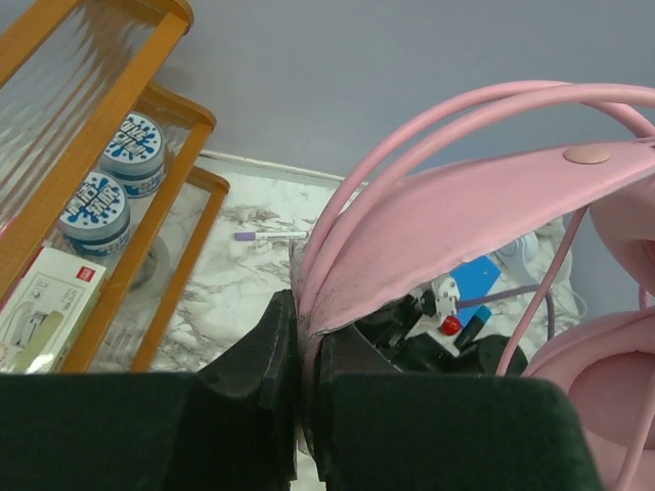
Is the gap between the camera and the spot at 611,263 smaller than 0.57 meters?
no
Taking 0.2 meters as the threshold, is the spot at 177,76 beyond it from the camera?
yes
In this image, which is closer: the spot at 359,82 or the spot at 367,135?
the spot at 359,82
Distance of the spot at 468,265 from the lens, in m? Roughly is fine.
0.77 meters
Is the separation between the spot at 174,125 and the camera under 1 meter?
yes
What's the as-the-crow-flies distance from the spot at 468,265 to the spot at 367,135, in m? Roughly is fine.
0.32 meters
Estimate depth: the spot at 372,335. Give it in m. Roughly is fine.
0.48 meters
